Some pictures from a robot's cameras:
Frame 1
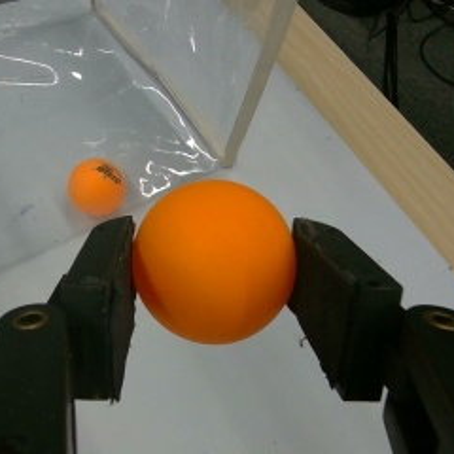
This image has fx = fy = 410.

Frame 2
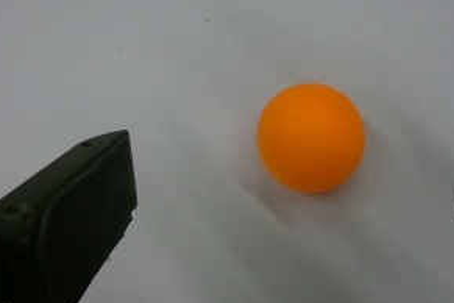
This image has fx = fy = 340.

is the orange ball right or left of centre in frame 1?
left

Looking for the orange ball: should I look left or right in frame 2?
right

